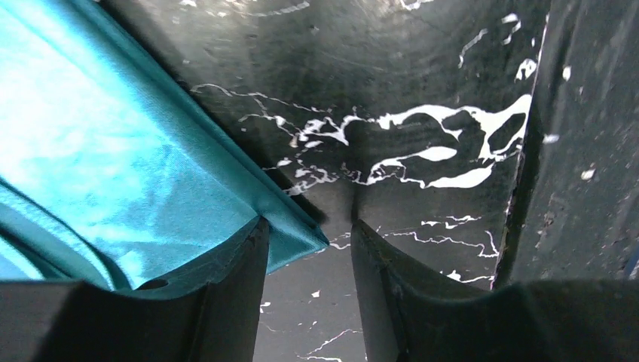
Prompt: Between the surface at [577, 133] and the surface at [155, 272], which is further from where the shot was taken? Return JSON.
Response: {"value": "surface at [155, 272]"}

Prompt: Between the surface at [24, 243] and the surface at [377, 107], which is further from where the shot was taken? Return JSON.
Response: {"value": "surface at [24, 243]"}

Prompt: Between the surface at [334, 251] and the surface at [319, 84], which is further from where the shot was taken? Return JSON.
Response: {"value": "surface at [334, 251]"}

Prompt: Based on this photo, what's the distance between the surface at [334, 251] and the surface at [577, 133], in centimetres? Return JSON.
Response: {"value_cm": 11.6}

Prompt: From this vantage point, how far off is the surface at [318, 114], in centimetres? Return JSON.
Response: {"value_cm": 12.4}

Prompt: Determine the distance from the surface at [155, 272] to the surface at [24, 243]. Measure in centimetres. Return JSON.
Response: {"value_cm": 5.8}

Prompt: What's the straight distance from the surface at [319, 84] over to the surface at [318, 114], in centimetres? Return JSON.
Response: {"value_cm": 1.1}

